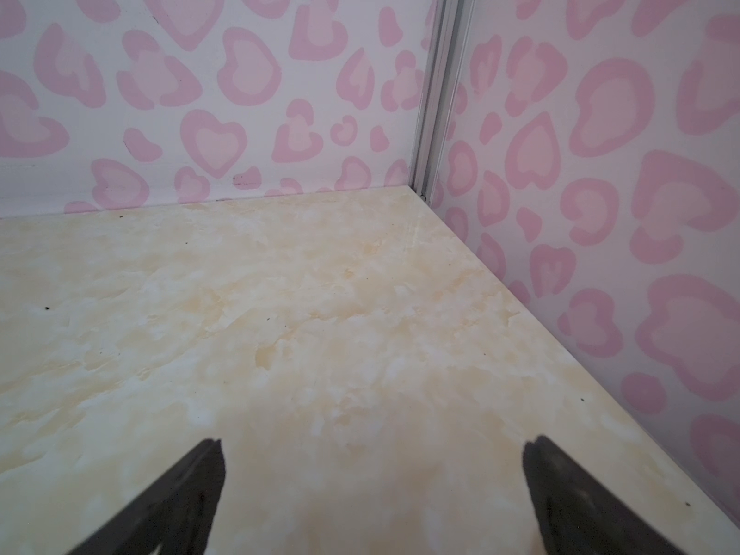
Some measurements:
the spot at (659, 322) farther than the spot at (308, 408) by:
48 mm
foreground pick, the spot at (284, 190) vs the spot at (50, 365):
the spot at (50, 365)
the spot at (674, 339) depth from viewpoint:
246 mm
the spot at (698, 471) depth estimate:
243 mm
the spot at (410, 138) depth from viewpoint:
479 mm
